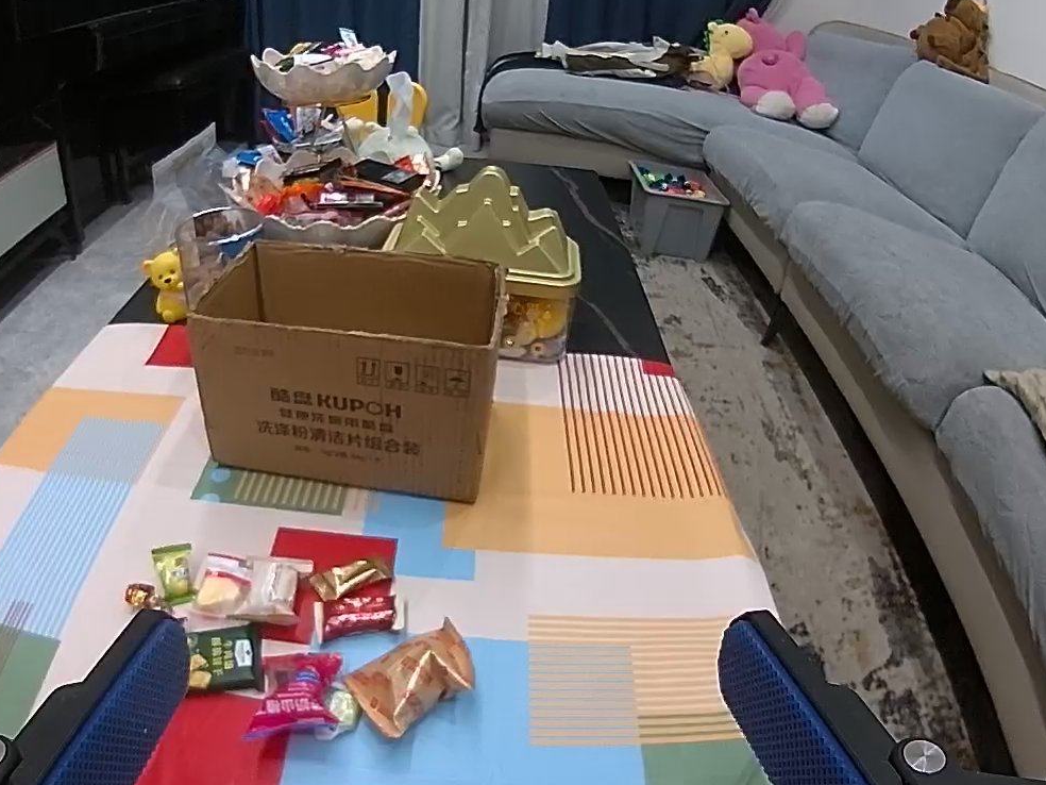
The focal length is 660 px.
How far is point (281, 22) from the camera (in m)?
2.36
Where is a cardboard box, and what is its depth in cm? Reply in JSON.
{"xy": [341, 366], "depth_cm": 45.8}
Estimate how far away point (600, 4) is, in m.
2.33
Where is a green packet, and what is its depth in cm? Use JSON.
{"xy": [223, 654], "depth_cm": 39.4}
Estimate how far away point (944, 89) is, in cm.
139.6
